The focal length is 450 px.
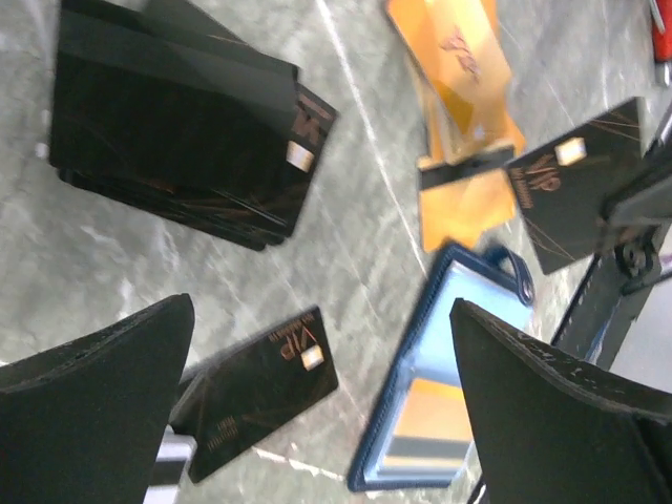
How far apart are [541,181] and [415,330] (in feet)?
0.380

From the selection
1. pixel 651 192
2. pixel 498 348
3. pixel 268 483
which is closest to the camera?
pixel 498 348

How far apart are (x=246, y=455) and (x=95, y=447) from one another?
0.143m

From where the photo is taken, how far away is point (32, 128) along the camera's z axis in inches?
5.74

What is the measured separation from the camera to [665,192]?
0.192m

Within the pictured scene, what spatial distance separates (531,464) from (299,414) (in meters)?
0.162

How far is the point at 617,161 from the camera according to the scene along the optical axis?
0.602ft

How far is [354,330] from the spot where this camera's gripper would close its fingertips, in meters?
0.099

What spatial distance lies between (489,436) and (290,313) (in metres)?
0.124

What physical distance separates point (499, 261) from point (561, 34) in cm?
15.5

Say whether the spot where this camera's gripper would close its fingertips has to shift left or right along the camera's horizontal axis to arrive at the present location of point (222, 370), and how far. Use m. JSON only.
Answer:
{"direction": "left", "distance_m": 0.046}

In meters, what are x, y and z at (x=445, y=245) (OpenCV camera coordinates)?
(0.065, -0.004, 0.268)

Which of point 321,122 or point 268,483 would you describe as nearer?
point 321,122

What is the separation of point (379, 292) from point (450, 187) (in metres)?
0.074

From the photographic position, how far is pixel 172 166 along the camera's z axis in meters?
0.165

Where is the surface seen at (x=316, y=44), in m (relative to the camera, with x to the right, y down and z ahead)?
(-0.008, -0.090, 0.197)

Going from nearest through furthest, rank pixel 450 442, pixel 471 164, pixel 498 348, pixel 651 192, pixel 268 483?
pixel 498 348 → pixel 651 192 → pixel 268 483 → pixel 471 164 → pixel 450 442

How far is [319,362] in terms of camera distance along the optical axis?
0.769 feet

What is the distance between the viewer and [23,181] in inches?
5.80

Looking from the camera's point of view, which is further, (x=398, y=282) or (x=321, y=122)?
(x=398, y=282)

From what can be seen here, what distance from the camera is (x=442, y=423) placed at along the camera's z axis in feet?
0.944

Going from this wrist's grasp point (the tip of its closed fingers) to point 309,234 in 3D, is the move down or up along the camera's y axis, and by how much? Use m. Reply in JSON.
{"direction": "up", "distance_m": 0.027}

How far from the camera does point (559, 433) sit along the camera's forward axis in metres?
0.077

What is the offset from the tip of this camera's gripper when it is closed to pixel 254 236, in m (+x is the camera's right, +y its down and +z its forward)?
(-0.030, -0.025, 0.046)

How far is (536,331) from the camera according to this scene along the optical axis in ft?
1.166

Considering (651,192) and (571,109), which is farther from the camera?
(571,109)

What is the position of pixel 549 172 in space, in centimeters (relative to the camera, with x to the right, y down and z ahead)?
(8.6, -3.2, 18.2)
